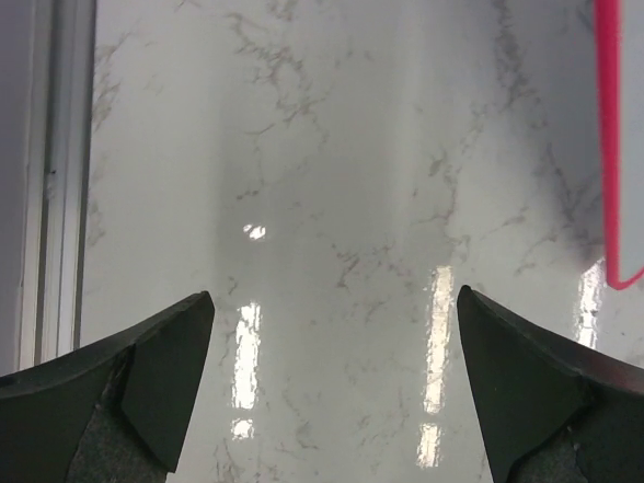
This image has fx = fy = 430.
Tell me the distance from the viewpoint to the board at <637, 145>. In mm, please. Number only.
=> 192
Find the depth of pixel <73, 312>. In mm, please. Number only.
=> 270
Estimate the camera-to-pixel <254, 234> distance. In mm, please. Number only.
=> 274
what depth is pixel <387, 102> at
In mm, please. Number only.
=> 277
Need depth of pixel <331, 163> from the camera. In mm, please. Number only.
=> 276
